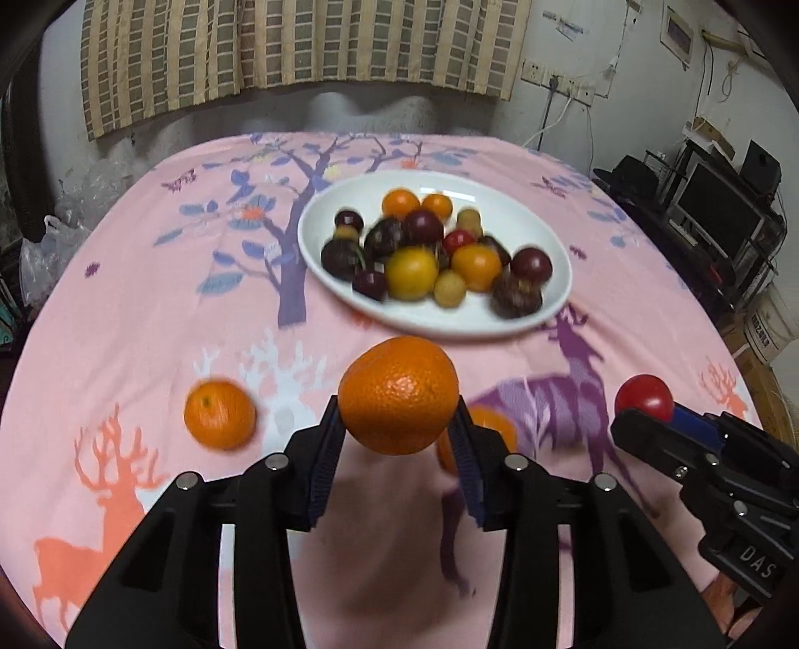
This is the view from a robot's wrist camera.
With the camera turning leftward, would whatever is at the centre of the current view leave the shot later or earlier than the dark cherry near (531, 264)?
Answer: later
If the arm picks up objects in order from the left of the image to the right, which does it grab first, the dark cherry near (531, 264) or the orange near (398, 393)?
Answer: the orange
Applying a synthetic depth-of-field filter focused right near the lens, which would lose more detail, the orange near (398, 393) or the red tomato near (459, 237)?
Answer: the red tomato
